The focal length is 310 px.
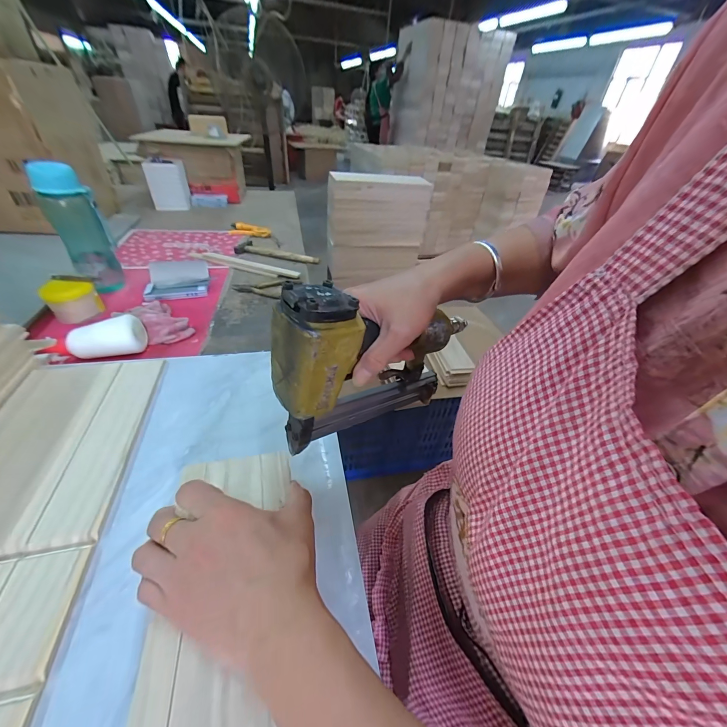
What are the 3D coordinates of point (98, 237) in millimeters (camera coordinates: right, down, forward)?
(-551, -261, 649)

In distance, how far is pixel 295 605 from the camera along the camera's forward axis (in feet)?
0.64

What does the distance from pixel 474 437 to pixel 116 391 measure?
49.2 cm

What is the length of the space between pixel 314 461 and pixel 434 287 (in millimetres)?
250

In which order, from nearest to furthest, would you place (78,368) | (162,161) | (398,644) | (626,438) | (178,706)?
(626,438)
(178,706)
(398,644)
(78,368)
(162,161)

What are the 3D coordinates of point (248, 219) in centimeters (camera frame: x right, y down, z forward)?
(-49.4, -61.9, 134.6)

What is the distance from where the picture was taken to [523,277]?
12.72 inches

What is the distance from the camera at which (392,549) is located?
1.260 feet

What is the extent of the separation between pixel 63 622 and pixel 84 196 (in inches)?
27.05

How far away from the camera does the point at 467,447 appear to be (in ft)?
0.67

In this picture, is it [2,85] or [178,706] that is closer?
[178,706]

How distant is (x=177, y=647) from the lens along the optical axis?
0.688 ft

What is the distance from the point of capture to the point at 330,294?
0.23 m

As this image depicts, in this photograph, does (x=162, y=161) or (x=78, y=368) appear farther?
(x=162, y=161)

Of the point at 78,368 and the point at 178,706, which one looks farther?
the point at 78,368

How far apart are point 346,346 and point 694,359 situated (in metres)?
0.19

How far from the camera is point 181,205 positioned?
3.894ft

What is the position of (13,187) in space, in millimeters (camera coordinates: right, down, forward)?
(-871, -438, 776)

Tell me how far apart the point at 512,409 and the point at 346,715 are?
0.18 meters

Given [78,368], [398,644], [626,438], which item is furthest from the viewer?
[78,368]

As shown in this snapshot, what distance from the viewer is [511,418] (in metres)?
0.18

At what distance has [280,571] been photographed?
20.7 cm

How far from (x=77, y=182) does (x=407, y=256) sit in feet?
2.68
